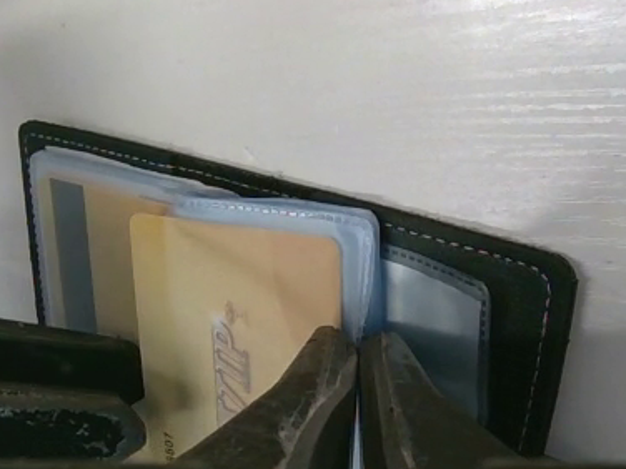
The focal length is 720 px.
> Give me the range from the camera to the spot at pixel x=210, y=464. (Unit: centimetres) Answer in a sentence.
The spot at pixel x=210, y=464 appears at a camera distance of 7.9 centimetres.
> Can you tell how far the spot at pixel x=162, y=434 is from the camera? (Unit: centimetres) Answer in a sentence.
From the lens, the spot at pixel x=162, y=434 is about 19.6 centimetres away.
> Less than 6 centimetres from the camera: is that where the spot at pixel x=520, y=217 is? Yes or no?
No
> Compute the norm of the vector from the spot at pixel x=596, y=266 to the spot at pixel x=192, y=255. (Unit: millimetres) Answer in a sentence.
The actual distance between the spot at pixel x=596, y=266 and the spot at pixel x=192, y=255 is close to 93 millimetres.
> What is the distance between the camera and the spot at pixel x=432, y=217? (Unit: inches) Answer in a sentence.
From the viewpoint of this photo, the spot at pixel x=432, y=217 is 5.5 inches away.
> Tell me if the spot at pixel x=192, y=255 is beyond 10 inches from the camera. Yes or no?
No
